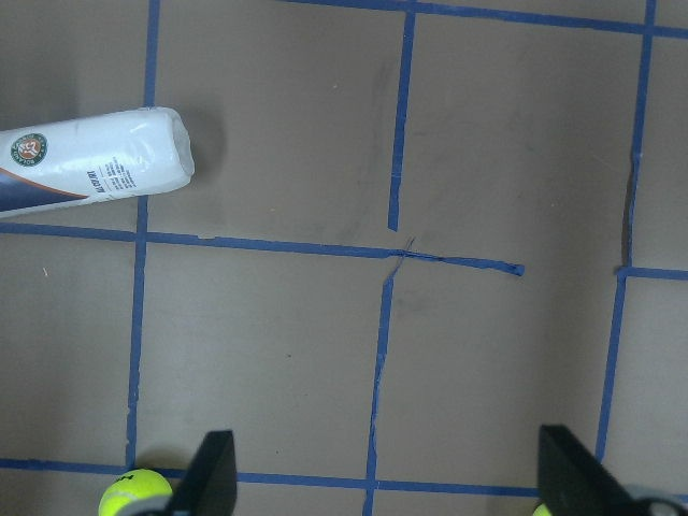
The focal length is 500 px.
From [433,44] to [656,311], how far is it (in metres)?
0.349

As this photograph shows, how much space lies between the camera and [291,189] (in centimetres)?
48.6

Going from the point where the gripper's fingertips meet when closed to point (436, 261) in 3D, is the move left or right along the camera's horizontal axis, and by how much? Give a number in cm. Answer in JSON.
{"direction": "right", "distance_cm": 7.9}

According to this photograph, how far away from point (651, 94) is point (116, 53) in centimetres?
52.1

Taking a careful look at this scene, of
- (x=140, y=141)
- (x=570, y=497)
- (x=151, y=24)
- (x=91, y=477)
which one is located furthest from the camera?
(x=91, y=477)

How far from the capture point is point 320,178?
1.594 feet

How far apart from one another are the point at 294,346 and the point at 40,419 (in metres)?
0.263

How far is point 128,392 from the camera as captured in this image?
496 mm

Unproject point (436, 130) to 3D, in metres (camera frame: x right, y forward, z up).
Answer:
(0.089, 0.486, 0.126)

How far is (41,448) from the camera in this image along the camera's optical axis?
1.630ft

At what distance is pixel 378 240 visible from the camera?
49.3cm

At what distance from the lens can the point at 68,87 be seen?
1.552ft

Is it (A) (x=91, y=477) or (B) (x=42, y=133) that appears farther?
(A) (x=91, y=477)

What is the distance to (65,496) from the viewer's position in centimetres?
50.2

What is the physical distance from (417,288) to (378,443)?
0.163 m

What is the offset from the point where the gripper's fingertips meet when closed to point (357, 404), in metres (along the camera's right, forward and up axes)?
(0.000, 0.344, -0.089)

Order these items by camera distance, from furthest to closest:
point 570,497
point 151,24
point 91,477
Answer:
point 91,477 > point 151,24 > point 570,497

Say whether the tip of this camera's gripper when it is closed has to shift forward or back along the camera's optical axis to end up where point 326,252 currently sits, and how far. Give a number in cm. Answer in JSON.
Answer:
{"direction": "forward", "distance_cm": 33.1}

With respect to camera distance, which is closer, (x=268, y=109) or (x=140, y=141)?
(x=140, y=141)

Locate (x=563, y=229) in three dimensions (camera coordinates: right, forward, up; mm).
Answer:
(218, 498, 30)

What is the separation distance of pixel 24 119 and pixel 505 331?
51.3 centimetres

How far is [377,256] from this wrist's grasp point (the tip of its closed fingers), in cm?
34.0

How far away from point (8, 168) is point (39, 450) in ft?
0.922

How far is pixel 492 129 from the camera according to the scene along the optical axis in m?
0.488

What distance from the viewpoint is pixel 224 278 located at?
0.490m

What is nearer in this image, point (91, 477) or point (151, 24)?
point (151, 24)

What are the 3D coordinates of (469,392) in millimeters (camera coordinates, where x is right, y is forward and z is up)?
(126, 508, -135)
